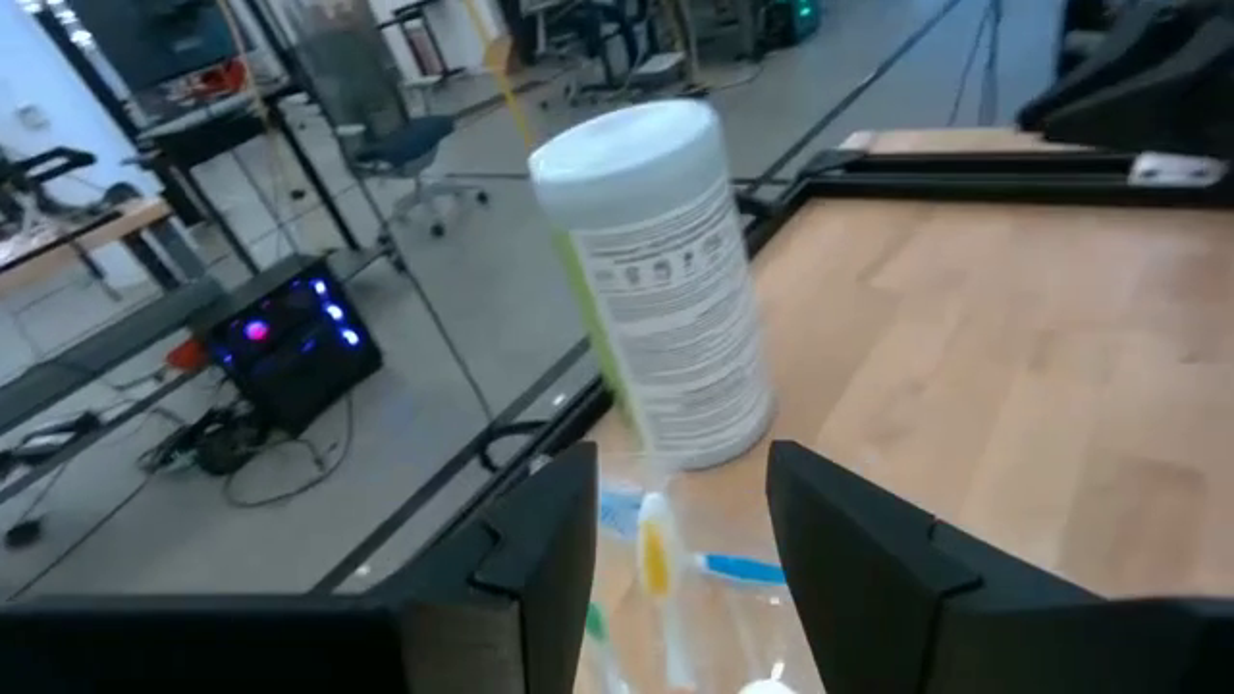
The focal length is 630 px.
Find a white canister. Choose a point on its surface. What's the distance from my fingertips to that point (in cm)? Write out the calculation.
Where the fingertips would meet: at (680, 462), depth ≈ 11.0 cm
White canister: at (631, 172), depth ≈ 30.1 cm
Forward = object depth - fingertip depth = 30.1 - 11.0 = 19.1 cm
Right of the fingertips ≈ -0.6 cm
Down from the fingertips ≈ -10.6 cm
Total distance = √(forward² + right² + down²) = √(19.1² + (-0.6)² + (-10.6)²) = 21.9 cm
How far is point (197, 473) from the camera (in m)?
2.22
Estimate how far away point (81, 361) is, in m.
1.99
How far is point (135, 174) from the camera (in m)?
2.57
